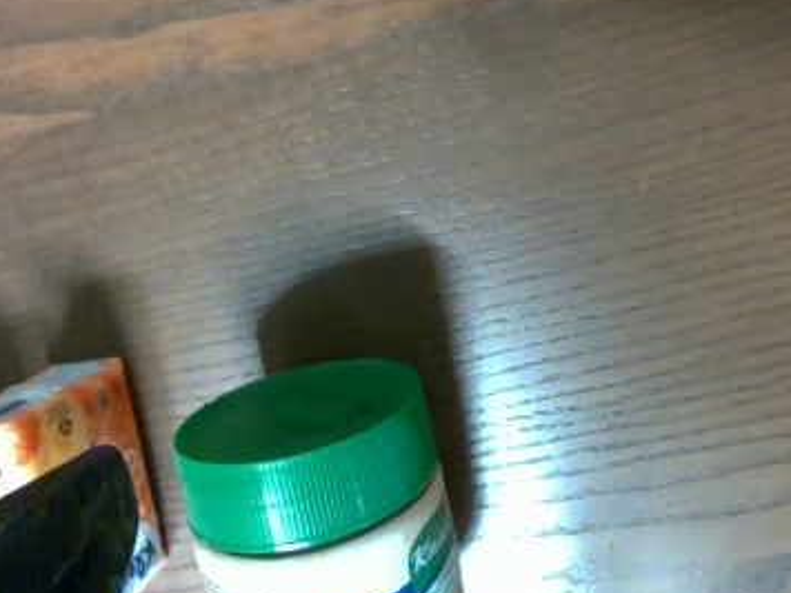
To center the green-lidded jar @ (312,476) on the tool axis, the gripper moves 3.8 cm to the left and 4.5 cm down.
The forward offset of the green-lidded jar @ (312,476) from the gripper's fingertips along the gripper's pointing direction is 5.3 cm.
